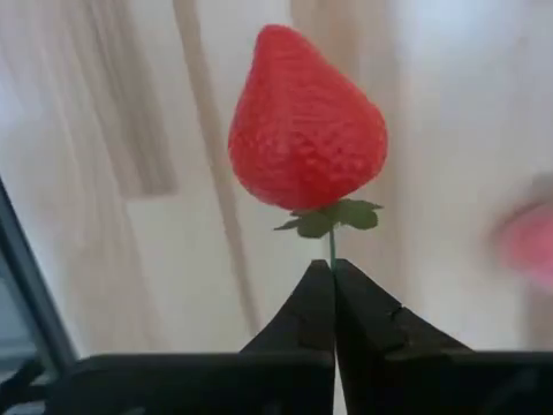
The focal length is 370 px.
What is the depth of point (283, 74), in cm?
8.8
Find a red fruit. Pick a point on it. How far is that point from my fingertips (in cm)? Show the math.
Where the fingertips would meet: pixel (330, 273), depth ≈ 10.9 cm
Red fruit: pixel (309, 133), depth ≈ 8.3 cm
Ahead = object depth − fingertip depth = 8.3 − 10.9 = -2.6 cm
Right of the fingertips ≈ -0.7 cm
Down from the fingertips ≈ -3.5 cm
Total distance = √(ahead² + right² + down²) = √((-2.6)² + (-0.7)² + (-3.5)²) = 4.4 cm
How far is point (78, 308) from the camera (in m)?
0.191
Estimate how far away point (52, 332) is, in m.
0.196
